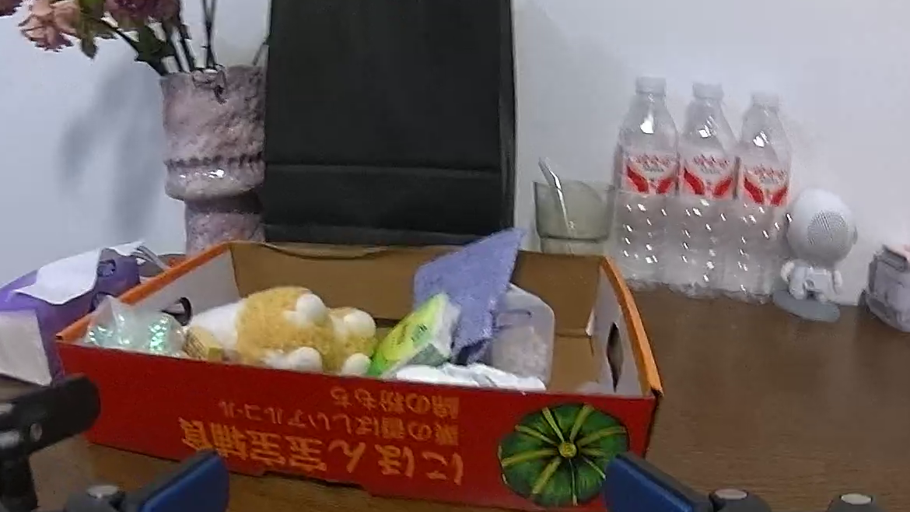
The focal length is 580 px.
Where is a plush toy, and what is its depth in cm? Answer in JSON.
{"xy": [285, 325], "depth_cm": 31.9}
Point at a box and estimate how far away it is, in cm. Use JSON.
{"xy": [388, 438], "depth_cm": 26.3}
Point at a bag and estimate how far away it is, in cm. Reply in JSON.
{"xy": [388, 76], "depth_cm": 51.9}
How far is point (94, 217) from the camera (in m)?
0.813
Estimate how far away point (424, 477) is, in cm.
26.9
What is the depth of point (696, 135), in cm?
51.5
